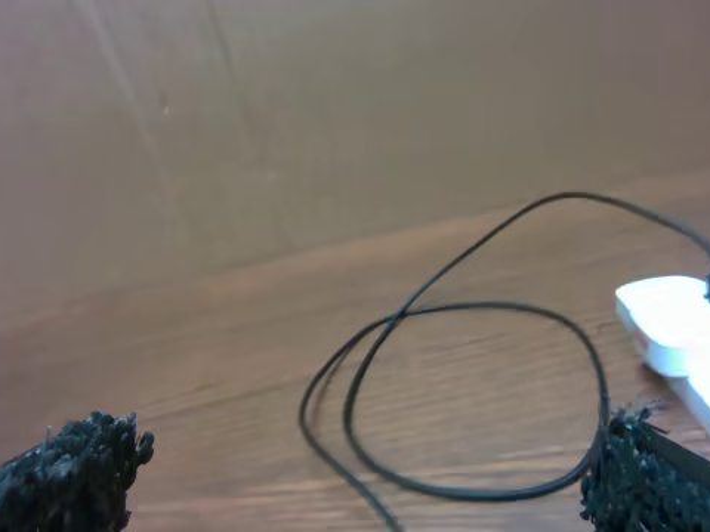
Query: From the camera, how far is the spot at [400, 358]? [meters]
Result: Maybe 0.40m.
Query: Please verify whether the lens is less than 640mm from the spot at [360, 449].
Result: Yes.
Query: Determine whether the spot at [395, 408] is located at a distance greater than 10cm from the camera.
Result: Yes.
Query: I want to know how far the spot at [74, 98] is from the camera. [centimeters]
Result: 60cm from the camera.
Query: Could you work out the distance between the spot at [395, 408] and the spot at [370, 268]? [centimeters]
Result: Somewhere around 23cm.
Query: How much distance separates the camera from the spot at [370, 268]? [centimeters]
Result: The spot at [370, 268] sits about 56cm away.
